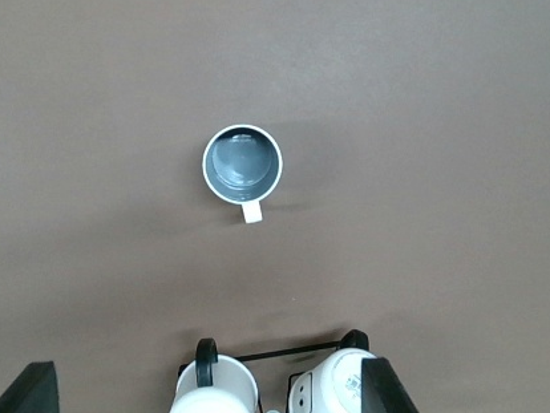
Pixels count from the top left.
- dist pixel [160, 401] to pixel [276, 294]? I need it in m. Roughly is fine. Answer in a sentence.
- In the real scene, pixel [160, 401] and pixel [276, 294] are separated by 0.21 m, point to point.
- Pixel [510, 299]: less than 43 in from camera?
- yes
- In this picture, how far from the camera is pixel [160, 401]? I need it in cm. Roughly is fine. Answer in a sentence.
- From the viewpoint of this photo, pixel [160, 401] is 67 cm away.
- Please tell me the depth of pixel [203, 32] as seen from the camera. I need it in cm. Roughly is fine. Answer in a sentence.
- From the lens, pixel [203, 32] is about 59 cm away.
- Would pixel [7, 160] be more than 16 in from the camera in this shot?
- yes
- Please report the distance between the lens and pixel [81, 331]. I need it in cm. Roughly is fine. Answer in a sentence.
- The estimated depth of pixel [81, 331] from the camera is 65 cm.
